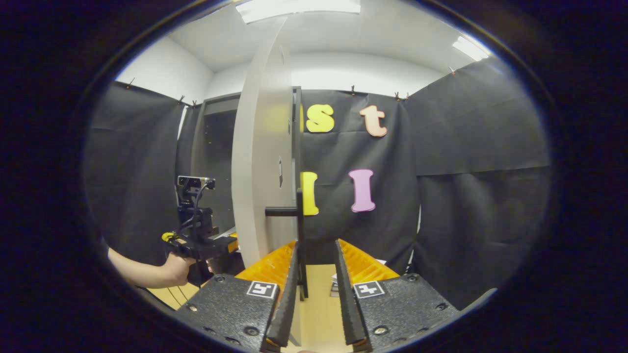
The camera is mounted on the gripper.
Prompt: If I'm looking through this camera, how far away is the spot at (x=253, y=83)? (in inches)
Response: 4.0 inches

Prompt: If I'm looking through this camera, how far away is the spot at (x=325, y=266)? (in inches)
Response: 28.3 inches

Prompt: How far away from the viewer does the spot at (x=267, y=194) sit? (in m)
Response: 0.144 metres

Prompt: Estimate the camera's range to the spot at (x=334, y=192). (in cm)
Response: 90.6 centimetres

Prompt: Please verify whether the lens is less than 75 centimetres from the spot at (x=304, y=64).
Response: No

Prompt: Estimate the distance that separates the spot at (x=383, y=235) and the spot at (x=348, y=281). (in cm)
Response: 93.2 centimetres

